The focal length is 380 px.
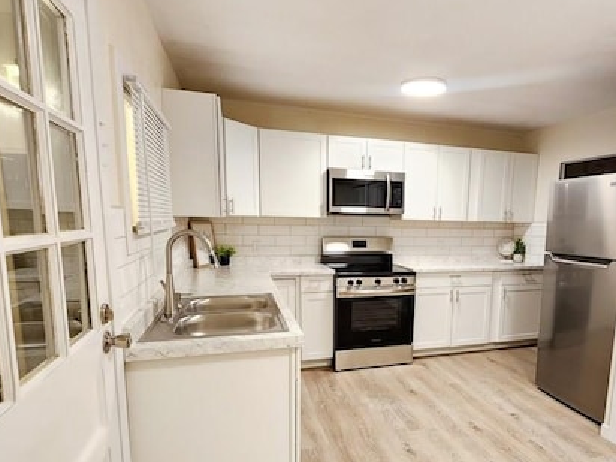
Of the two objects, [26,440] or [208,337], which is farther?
[208,337]

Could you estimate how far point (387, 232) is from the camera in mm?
3900

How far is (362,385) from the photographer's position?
294 cm

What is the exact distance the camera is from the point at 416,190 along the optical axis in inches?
144

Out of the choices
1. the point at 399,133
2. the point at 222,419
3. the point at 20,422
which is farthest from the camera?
the point at 399,133

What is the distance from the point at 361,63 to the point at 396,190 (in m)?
1.27

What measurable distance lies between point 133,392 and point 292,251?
243 cm

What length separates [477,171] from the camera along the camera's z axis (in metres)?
3.78

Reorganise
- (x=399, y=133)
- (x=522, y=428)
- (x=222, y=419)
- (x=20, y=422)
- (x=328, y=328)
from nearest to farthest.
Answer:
(x=20, y=422), (x=222, y=419), (x=522, y=428), (x=328, y=328), (x=399, y=133)

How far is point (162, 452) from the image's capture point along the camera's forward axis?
142cm

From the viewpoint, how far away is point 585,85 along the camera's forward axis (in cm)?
263

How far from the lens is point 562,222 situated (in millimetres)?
2485

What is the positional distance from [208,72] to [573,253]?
9.37 ft

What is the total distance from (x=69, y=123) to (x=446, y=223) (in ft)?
11.9

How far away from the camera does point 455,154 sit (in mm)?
3735

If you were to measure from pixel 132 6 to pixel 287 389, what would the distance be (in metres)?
1.70

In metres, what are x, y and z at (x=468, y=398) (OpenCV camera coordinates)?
(1.23, 1.28, 2.62)

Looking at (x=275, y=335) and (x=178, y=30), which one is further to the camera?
(x=178, y=30)

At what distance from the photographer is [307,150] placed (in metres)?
3.49

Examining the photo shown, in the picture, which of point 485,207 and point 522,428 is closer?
point 522,428

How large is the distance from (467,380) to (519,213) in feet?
6.51

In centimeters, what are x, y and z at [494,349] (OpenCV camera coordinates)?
(197, 125, 366)

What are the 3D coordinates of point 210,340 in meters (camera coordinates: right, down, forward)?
(-0.34, 0.40, 1.41)
